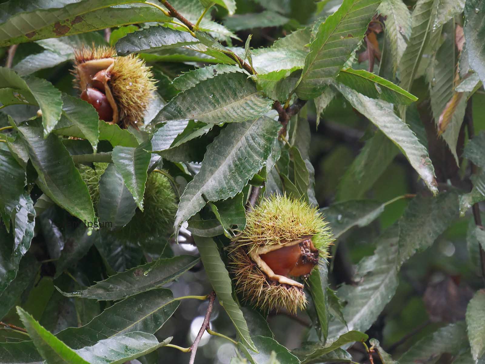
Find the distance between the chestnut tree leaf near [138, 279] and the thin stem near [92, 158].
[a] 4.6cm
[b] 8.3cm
[b] 8.3cm

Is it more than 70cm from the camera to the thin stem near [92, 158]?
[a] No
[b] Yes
[a] No

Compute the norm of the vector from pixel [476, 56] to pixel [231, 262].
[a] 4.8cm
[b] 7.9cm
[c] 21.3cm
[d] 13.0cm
[c] 21.3cm

